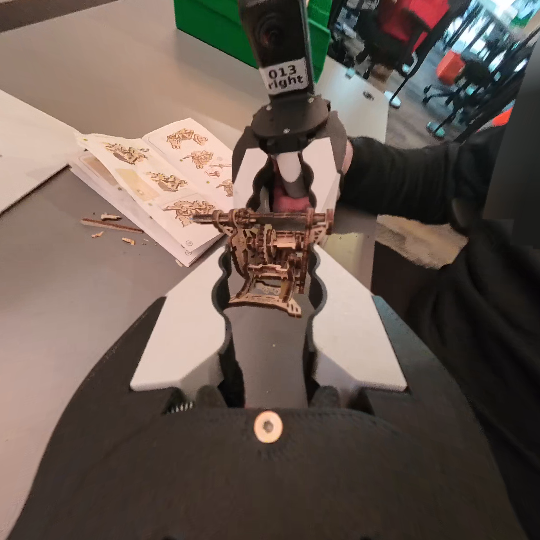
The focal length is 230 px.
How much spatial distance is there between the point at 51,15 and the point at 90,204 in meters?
0.341

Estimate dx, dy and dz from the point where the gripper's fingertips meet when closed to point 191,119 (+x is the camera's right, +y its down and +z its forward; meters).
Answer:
(-0.114, -0.202, 0.177)

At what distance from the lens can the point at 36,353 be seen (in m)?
0.172

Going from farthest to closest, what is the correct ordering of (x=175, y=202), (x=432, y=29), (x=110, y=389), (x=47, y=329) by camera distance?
(x=432, y=29) → (x=175, y=202) → (x=47, y=329) → (x=110, y=389)

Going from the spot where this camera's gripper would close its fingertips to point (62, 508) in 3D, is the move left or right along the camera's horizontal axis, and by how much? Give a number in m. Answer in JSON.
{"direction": "left", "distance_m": 0.036}

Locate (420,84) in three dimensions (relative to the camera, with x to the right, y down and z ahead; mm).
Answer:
(2100, -2587, 3164)

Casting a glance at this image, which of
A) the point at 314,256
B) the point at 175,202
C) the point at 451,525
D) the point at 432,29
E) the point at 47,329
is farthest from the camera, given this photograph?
the point at 432,29

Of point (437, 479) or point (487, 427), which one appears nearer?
point (437, 479)

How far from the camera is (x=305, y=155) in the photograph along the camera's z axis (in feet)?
0.631

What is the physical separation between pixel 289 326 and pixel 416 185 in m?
0.289

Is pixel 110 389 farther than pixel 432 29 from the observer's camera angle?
No

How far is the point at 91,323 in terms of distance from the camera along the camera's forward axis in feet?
0.629

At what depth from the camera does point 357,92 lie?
58.2cm

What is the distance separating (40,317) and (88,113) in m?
0.254

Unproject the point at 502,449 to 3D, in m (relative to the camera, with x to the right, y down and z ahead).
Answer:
(0.194, 0.150, 0.189)

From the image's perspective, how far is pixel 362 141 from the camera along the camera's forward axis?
0.309 metres

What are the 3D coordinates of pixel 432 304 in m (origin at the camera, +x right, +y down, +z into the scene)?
(0.197, 0.042, 0.275)

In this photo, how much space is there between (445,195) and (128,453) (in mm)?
451

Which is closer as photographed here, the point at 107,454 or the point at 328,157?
the point at 107,454

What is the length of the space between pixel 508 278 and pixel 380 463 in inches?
11.27

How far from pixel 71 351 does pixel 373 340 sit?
222 mm

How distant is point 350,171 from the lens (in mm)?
311

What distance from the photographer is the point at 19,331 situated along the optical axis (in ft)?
0.571

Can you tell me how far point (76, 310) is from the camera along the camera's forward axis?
192mm

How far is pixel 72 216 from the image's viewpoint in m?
0.222

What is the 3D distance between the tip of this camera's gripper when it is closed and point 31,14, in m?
0.503

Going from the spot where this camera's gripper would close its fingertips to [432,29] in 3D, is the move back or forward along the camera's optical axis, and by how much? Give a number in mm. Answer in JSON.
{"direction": "forward", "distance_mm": 1380}
